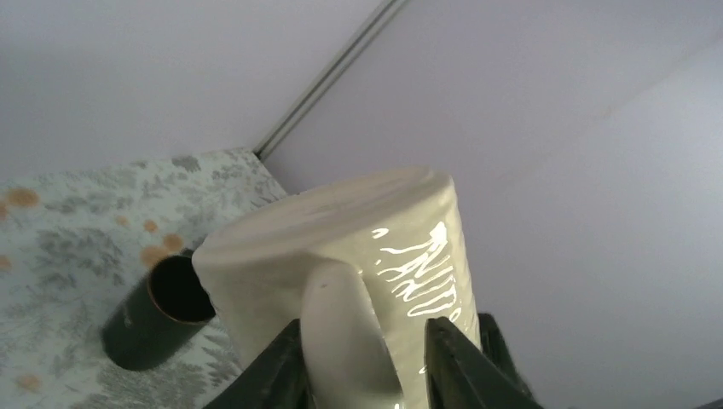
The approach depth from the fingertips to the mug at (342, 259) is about 14mm.
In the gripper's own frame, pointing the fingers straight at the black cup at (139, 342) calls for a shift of 232mm left and 214mm down.
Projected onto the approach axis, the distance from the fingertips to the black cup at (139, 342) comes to 202mm.
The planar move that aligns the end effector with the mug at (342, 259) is 8mm left and 14mm up.
